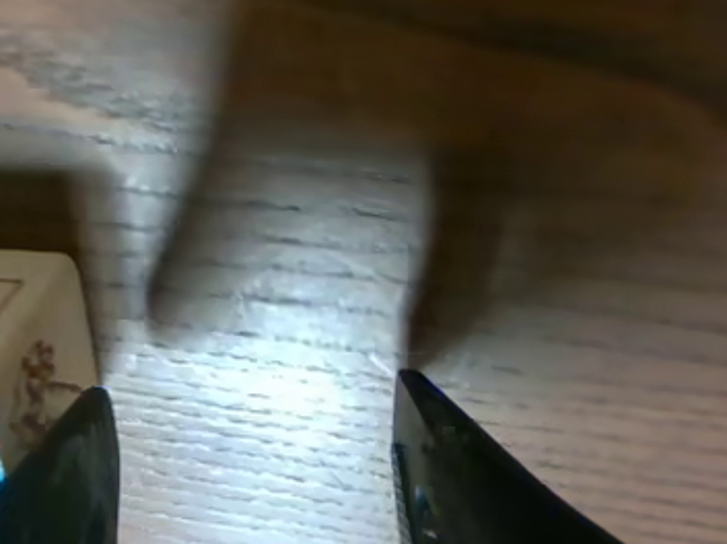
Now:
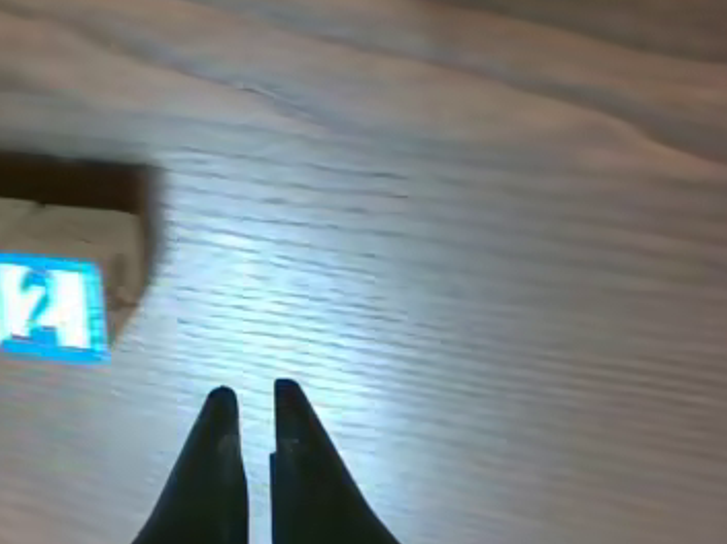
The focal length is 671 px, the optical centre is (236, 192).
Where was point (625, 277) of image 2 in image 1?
[674, 364]
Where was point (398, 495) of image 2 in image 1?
out of view
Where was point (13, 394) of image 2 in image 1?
out of view
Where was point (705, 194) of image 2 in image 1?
out of view
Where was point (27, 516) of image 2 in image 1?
out of view
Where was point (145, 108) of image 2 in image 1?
out of view
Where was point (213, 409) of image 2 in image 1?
on the gripper
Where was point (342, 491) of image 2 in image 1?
on the gripper
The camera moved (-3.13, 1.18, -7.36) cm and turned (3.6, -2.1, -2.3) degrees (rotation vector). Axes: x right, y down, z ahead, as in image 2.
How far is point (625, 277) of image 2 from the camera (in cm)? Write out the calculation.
Same point in image 1: (674, 364)
Lens distortion: small
Without the rotation = (674, 364) rotated by (-3.6, 2.1, 2.3) degrees = (711, 434)
Parallax in y = 434 − 277 = 157 px
Pixels from centre = 434 − 192 = 242 px
Depth = (focal length × move down − pixels from centre × move ahead) / parallax = (671 × 1.18 − 242 × (-7.36)) / 157 = (791.78 − (-1781.12)) / 157 = 2572.9 / 157 = 16.4 cm
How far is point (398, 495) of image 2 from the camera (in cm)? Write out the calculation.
Same point in image 1: out of view, so can't triangulate
Depth by eye ≈ 20.2 cm
